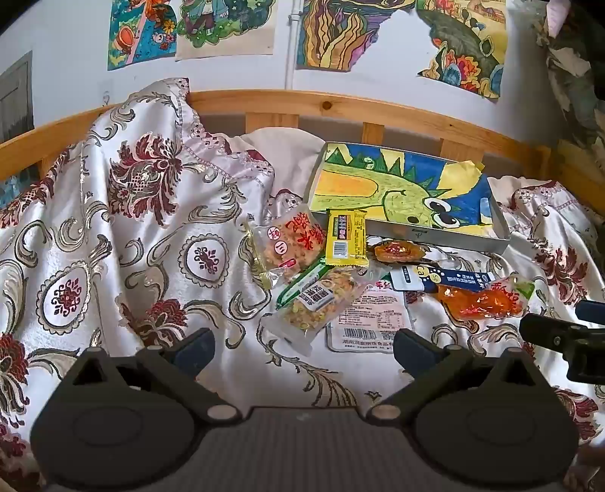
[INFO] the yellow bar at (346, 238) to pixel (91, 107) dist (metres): 0.866
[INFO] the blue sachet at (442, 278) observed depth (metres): 0.329
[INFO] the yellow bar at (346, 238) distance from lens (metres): 0.350
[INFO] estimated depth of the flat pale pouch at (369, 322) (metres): 0.288
